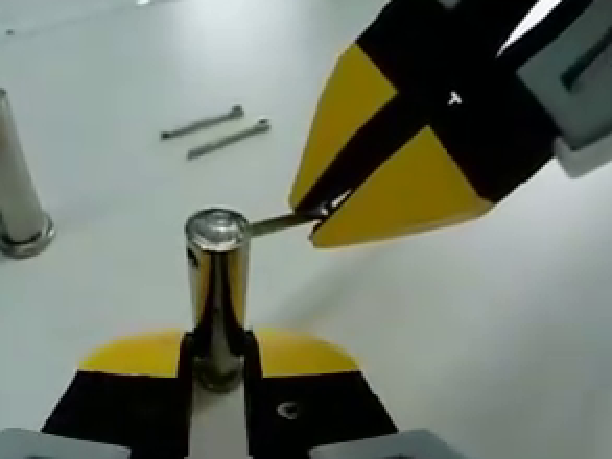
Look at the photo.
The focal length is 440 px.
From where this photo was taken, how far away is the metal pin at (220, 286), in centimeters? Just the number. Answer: 9.7
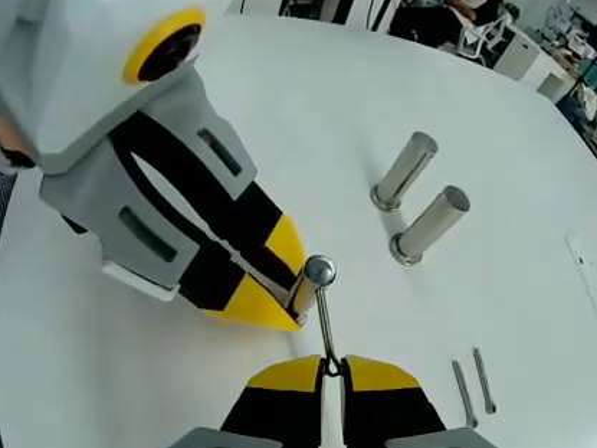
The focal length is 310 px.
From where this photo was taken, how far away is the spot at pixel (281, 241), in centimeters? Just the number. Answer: 14.4
